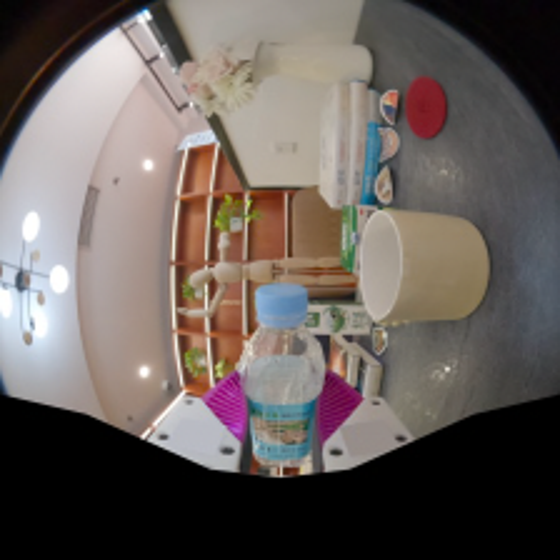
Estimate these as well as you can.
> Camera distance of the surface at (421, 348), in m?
Approx. 0.198 m.
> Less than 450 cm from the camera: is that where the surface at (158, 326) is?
Yes.
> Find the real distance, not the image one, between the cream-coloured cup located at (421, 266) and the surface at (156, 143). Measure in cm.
Approx. 273.3 cm.
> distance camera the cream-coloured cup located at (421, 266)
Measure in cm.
Approx. 10.8 cm.
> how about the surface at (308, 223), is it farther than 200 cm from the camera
No.
